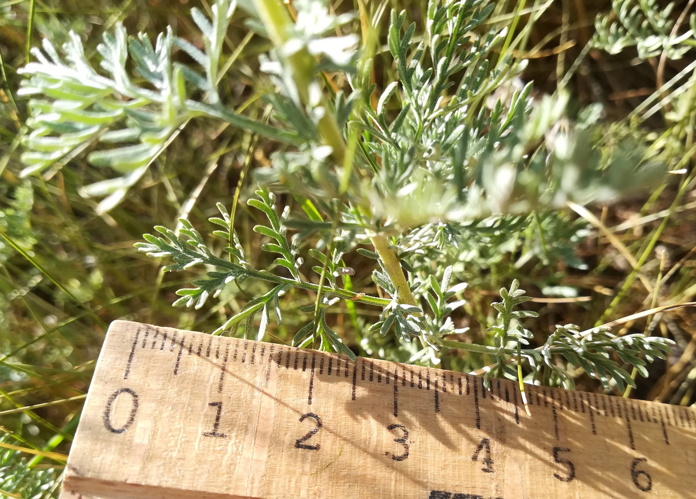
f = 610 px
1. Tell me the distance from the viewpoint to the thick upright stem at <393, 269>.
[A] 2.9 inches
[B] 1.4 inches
A
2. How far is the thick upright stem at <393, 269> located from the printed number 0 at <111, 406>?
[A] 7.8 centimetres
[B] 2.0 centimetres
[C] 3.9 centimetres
C
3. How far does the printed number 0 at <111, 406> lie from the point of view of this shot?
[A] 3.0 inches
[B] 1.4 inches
A
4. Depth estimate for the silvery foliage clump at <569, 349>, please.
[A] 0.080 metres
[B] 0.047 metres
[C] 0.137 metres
A
